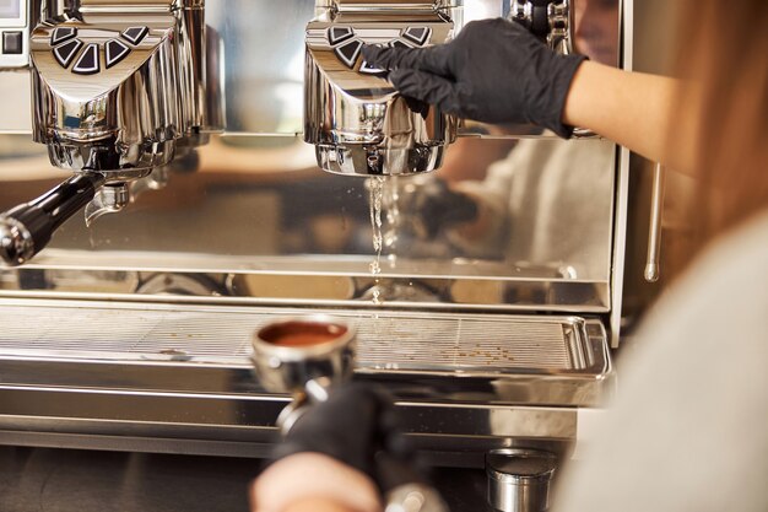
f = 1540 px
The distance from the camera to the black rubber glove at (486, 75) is 1.384 m.
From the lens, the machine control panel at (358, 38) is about 1.413 m away.
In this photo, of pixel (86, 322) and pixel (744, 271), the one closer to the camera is pixel (744, 271).
